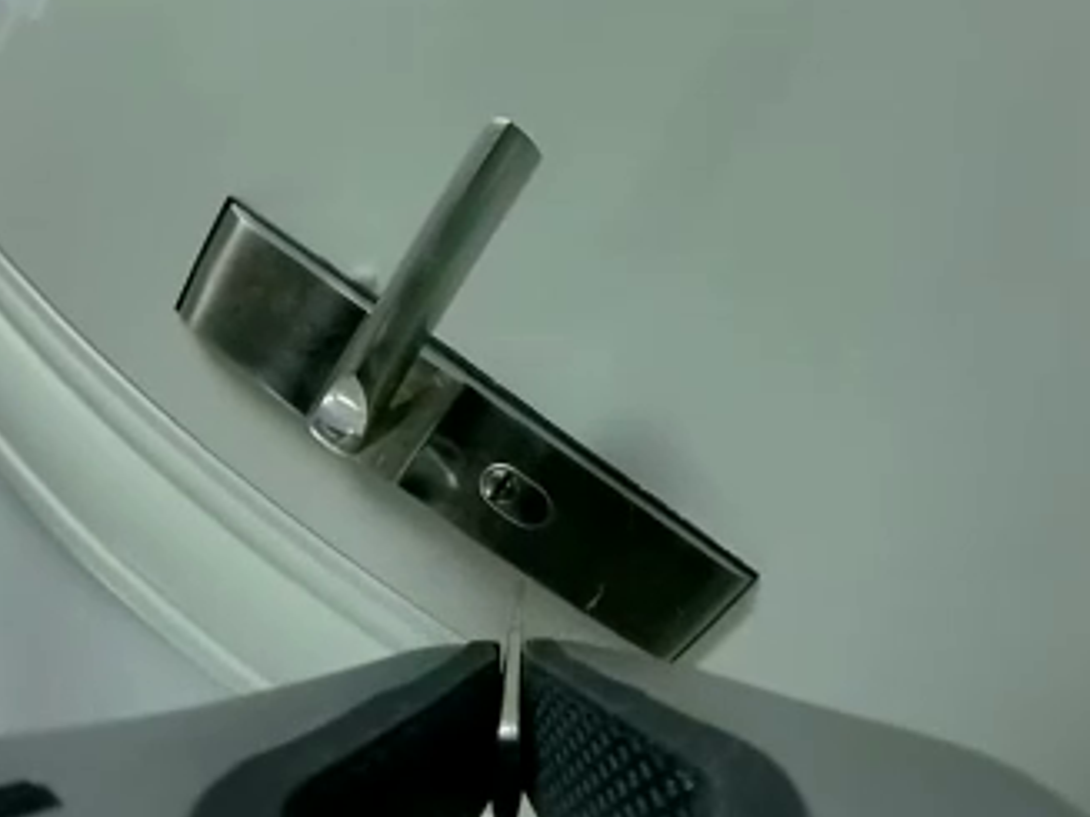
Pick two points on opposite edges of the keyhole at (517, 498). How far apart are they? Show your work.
Real span: about 4.0 cm
Edges: (481, 471), (547, 521)
Span in the image = sqrt((547 - 481)^2 + (521 - 471)^2) = 83 px
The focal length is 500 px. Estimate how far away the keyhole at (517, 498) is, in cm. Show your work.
Distance from the camera = focal length * real span / span in the image = 500 * 4.0 / 83 = 24.1 cm
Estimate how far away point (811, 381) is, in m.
0.219
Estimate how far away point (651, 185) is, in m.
0.209
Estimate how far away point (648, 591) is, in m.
0.241
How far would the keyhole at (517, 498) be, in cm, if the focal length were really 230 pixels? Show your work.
Distance from the camera = focal length * real span / span in the image = 230 * 4.0 / 83 = 11.1 cm
